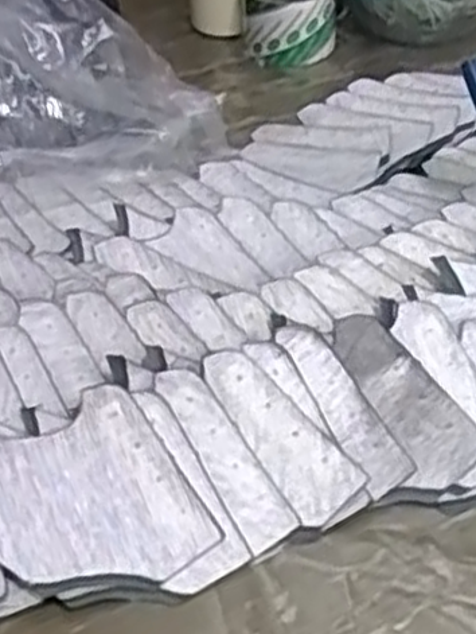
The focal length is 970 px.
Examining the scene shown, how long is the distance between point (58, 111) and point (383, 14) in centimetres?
35.0

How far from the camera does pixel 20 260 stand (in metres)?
0.61

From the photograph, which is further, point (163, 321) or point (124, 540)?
point (163, 321)

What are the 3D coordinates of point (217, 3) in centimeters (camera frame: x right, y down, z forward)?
(-1.9, -27.9, 84.2)

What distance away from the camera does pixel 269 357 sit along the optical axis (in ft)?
1.70

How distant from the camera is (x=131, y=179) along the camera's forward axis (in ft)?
2.18

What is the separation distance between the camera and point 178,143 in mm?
682

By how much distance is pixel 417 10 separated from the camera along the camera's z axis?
808 mm

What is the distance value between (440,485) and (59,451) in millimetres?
190

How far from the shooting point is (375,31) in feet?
2.77

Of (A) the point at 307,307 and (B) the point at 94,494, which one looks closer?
(B) the point at 94,494

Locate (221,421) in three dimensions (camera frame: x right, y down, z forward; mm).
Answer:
(-8, 53, 499)

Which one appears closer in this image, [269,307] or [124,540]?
[124,540]

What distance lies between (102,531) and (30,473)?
0.162 feet

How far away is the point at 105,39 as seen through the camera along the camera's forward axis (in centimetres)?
69.9

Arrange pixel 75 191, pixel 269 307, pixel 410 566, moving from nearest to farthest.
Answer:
pixel 410 566 < pixel 269 307 < pixel 75 191

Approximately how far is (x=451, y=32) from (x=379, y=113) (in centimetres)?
14.4

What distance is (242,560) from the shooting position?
1.535 ft

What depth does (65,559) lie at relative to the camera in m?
0.46

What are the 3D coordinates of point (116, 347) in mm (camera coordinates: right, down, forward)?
(-66, 16, 532)

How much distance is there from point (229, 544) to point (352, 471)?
7.1cm

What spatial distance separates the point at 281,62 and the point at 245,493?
445 mm

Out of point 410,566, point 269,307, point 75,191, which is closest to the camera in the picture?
point 410,566
